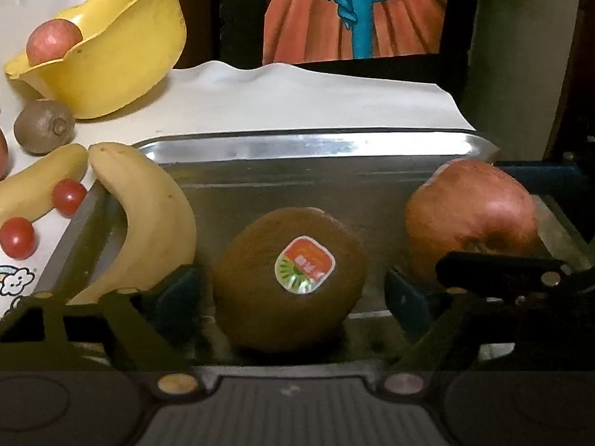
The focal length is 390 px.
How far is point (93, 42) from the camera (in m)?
0.274
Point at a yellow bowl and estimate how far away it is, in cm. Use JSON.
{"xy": [133, 27], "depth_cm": 29.3}
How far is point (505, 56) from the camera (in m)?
1.191
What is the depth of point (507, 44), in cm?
117.0
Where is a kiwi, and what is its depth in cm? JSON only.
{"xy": [271, 307], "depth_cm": 12.4}
